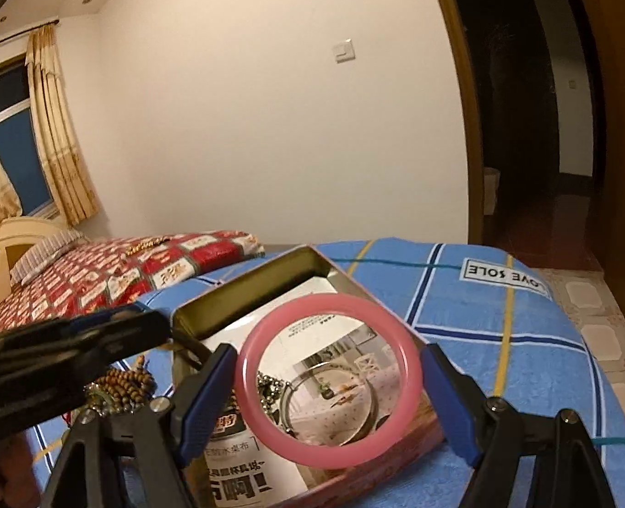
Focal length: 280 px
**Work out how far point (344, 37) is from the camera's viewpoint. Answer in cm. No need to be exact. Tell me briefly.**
Point (344, 37) lies at roughly 92cm from the camera.

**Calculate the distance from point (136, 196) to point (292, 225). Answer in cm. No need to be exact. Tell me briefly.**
Measured point to point, point (136, 196) and point (292, 225) are 156cm apart.

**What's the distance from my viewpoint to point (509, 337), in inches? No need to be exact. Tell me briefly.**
Point (509, 337) sits 6in from the camera.

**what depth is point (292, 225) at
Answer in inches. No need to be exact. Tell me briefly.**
The z-distance from the camera to point (292, 225) is 61in.

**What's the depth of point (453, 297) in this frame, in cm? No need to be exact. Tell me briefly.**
Along the camera's viewing axis, point (453, 297) is 21cm out.

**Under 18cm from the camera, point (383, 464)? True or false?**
True

